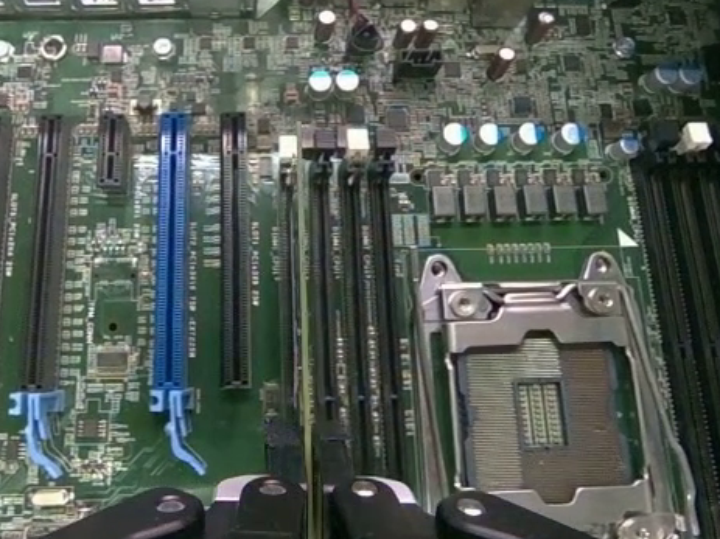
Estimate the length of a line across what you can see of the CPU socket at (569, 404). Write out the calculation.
Real size: about 7.8 cm
Edge pixels: (417, 408), (665, 403)
Size in the image = sqrt((665 - 417)^2 + (408 - 403)^2) = 248 px
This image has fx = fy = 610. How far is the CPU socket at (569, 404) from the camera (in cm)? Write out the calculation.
Depth = focal length * real size / size in the image = 610 * 7.8 / 248 = 19.2 cm
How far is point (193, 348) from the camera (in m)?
0.20
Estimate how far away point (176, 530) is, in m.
0.09
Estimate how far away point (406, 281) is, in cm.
20.3
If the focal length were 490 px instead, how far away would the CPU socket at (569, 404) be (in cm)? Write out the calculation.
Depth = focal length * real size / size in the image = 490 * 7.8 / 248 = 15.4 cm
